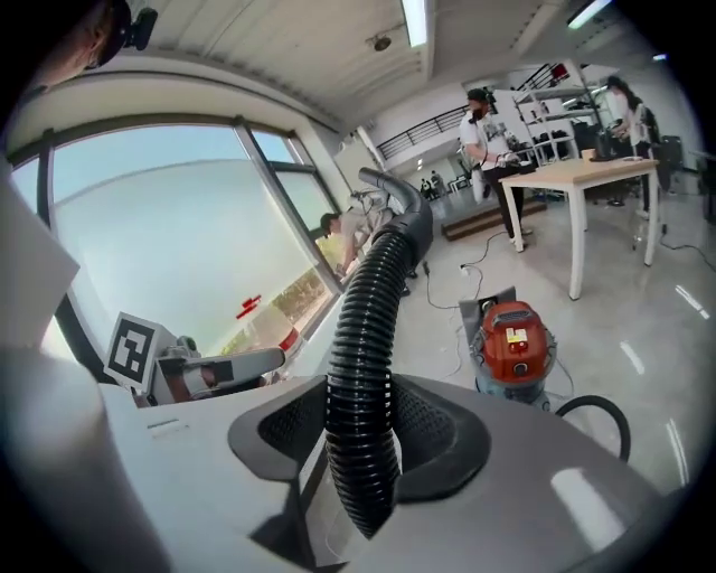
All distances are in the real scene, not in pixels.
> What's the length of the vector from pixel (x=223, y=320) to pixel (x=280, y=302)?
approximately 45 centimeters
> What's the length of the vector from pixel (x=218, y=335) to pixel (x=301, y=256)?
approximately 97 centimeters
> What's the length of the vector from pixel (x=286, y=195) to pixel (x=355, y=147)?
approximately 110 centimeters
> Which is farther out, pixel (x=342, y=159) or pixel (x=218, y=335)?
pixel (x=342, y=159)
